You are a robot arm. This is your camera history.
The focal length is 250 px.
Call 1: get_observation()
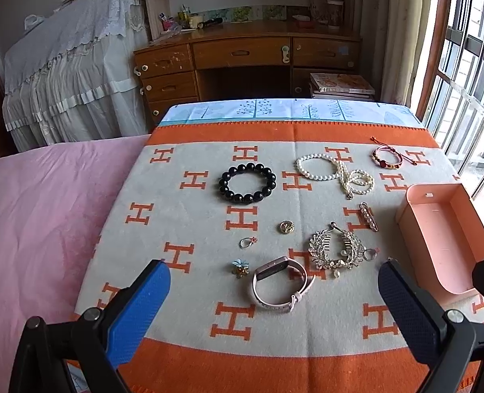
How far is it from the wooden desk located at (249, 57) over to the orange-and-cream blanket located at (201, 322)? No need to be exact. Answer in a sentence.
Measured point to point, the wooden desk located at (249, 57) and the orange-and-cream blanket located at (201, 322) are 116 cm apart.
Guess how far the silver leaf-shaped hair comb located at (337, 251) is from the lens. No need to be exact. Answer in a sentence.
The range from the camera to the silver leaf-shaped hair comb located at (337, 251) is 30 cm.
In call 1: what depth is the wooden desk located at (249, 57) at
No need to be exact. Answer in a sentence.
The wooden desk located at (249, 57) has a depth from the camera of 108 cm.
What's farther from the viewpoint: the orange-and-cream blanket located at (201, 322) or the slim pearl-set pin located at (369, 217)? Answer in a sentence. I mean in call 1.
For the orange-and-cream blanket located at (201, 322) versus the slim pearl-set pin located at (369, 217), the deeper object is the slim pearl-set pin.
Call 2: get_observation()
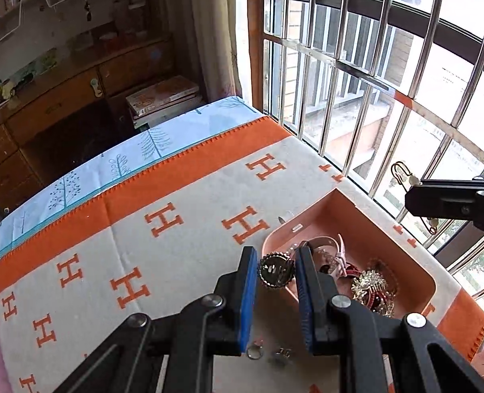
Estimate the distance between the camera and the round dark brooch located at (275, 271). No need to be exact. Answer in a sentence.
The camera is separated from the round dark brooch located at (275, 271) by 12 cm.
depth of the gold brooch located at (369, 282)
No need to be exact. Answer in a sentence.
The estimated depth of the gold brooch located at (369, 282) from the camera is 23 cm.
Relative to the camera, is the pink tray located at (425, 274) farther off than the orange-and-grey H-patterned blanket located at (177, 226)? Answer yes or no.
No
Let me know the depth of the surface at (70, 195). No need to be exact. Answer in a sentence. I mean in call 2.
Looking through the camera, the surface at (70, 195) is about 39 cm away.
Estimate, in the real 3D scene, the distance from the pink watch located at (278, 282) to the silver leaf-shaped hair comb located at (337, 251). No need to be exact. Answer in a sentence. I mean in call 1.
The real-world distance between the pink watch located at (278, 282) and the silver leaf-shaped hair comb located at (337, 251) is approximately 9 cm.
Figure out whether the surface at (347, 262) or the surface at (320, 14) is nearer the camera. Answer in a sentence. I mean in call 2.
Of the surface at (320, 14) and the surface at (347, 262), the one in front from the camera's view is the surface at (347, 262).
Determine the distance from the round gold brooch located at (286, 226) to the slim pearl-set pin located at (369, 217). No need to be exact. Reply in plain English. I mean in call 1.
Straight-line distance, the round gold brooch located at (286, 226) to the slim pearl-set pin located at (369, 217): 12 cm.
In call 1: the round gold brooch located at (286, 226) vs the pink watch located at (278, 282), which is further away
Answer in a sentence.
Between the round gold brooch located at (286, 226) and the pink watch located at (278, 282), the object deeper in the scene is the round gold brooch.
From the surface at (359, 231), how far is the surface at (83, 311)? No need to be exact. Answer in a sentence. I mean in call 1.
The surface at (359, 231) and the surface at (83, 311) sit about 42 cm from each other.
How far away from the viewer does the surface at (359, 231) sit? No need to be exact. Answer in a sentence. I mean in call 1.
The estimated depth of the surface at (359, 231) from the camera is 32 cm.
